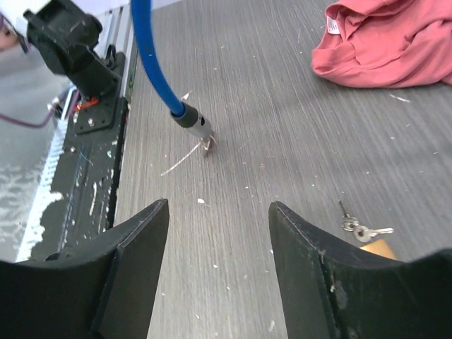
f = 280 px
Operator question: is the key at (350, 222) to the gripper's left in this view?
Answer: no
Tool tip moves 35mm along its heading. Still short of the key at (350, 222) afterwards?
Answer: yes
